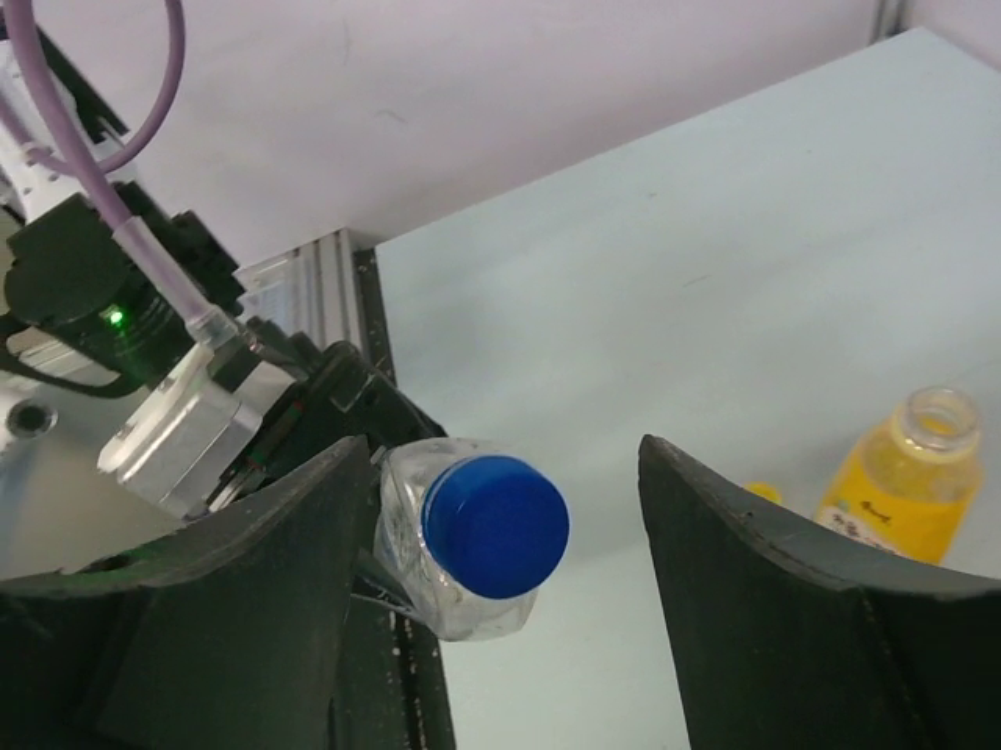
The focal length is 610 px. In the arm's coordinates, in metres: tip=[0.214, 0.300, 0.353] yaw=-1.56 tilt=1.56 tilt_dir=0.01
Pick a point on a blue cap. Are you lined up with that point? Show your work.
Blue cap: at (495, 519)
Spot straight below the gripper: (640, 707)
Error right in the picture ~ 0.001 m
Error up in the picture ~ -0.022 m, ignoring height (the point only appears above the landing spot because of the viewpoint)
Picture right, in the arm's axes = (cos(yaw), sin(yaw)) = (cos(-1.56), sin(-1.56)) = (0.011, -1.000)
Picture up, in the arm's axes = (-sin(yaw), cos(yaw)) = (1.000, 0.011)
Move = error right * picture right + error up * picture up = 0.001 * (0.011, -1.000) + (-0.022) * (1.000, 0.011) = (-0.022, -0.001) m
Target = tip + move = (0.214, 0.300) + (-0.022, -0.001) = (0.192, 0.299) m
Distance to move = sqrt((-0.022)**2 + (-0.001)**2) = 0.022 m
Lined up (within 0.02 m)? 0.022 >= 0.02, so no
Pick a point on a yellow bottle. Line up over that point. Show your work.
Yellow bottle: at (904, 485)
Spot straight below the gripper: (640, 707)
Error right in the picture ~ 0.141 m
Error up in the picture ~ 0.048 m
Picture right, in the arm's axes = (cos(yaw), sin(yaw)) = (cos(-1.56), sin(-1.56)) = (0.011, -1.000)
Picture up, in the arm's axes = (-sin(yaw), cos(yaw)) = (1.000, 0.011)
Move = error right * picture right + error up * picture up = 0.141 * (0.011, -1.000) + 0.048 * (1.000, 0.011) = (0.050, -0.140) m
Target = tip + move = (0.214, 0.300) + (0.050, -0.140) = (0.264, 0.160) m
Distance to move = sqrt(0.050**2 + (-0.140)**2) = 0.149 m
Lined up already (within 0.02 m)? 0.149 >= 0.02, so no
